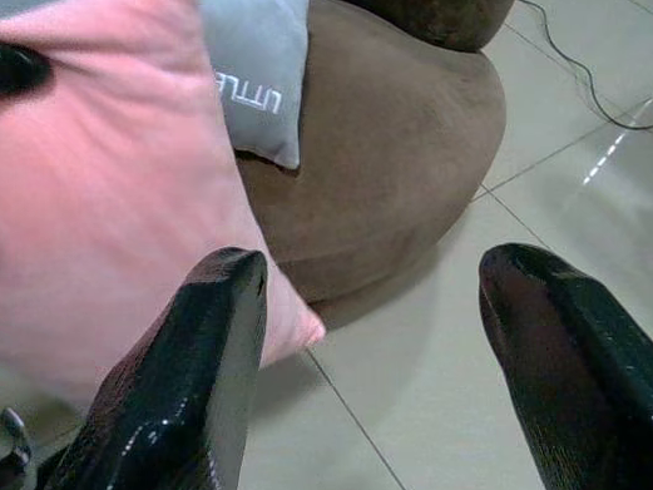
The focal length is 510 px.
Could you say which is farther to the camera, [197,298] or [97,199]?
[97,199]

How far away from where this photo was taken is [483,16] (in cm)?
76.8

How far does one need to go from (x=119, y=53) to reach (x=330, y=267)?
0.41 meters

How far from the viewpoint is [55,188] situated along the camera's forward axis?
0.30 m

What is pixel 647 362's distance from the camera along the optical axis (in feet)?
0.20

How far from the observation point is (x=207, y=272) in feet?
0.28

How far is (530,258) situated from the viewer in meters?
0.09

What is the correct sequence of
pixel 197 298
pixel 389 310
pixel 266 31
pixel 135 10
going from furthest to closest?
pixel 389 310
pixel 266 31
pixel 135 10
pixel 197 298

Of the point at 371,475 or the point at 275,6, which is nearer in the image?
the point at 275,6

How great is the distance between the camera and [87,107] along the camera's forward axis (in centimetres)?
29.6

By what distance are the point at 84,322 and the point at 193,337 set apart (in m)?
0.33

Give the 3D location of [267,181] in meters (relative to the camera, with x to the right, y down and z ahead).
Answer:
(-0.069, -0.075, 0.594)

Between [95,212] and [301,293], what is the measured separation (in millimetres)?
382

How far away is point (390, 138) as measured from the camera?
65.6cm

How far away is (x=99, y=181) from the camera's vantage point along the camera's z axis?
1.033 feet

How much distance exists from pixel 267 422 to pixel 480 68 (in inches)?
26.25

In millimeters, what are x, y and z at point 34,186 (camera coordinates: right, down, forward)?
(-170, -35, 299)

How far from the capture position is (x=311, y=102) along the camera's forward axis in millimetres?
657

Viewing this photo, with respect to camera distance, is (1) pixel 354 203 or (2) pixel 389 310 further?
(2) pixel 389 310

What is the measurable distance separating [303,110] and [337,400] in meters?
0.48

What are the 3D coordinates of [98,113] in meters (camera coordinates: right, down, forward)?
(-0.135, -0.078, 0.300)

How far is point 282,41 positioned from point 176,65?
0.864 ft

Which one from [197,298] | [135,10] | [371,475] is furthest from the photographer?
[371,475]
